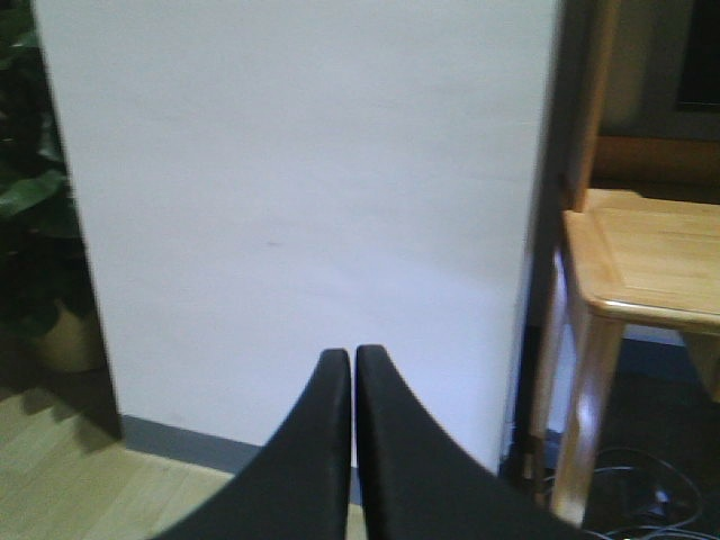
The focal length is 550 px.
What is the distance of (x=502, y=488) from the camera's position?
0.070m

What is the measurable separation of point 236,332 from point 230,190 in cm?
31.5

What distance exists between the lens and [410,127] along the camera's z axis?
889 millimetres

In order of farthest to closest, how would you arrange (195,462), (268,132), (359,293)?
(195,462)
(359,293)
(268,132)

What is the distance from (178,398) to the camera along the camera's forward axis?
130.1 cm

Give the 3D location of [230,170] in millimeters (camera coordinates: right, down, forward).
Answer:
(-212, -135, 1008)

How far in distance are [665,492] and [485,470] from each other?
1.535m

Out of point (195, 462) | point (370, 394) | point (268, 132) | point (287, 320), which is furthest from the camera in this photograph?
point (195, 462)

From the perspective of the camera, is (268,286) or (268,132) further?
(268,286)

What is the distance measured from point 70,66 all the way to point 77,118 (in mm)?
94

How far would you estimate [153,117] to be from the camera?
1006 millimetres

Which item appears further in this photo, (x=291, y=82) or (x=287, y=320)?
(x=287, y=320)

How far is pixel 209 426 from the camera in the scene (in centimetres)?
131.0

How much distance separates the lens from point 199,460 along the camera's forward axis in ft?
4.463

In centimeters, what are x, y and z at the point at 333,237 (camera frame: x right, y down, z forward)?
(-2.6, -1.3, 100.9)

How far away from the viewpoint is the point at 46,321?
145.4 centimetres

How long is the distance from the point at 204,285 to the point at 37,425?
78.4 cm

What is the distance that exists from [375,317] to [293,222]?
0.779 ft

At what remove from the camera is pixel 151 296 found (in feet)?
3.904

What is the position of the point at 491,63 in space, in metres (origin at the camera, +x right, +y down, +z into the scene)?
(0.208, -0.264, 0.818)

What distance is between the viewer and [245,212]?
1037 mm

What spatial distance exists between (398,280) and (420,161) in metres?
0.225

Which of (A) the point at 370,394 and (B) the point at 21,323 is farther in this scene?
(B) the point at 21,323
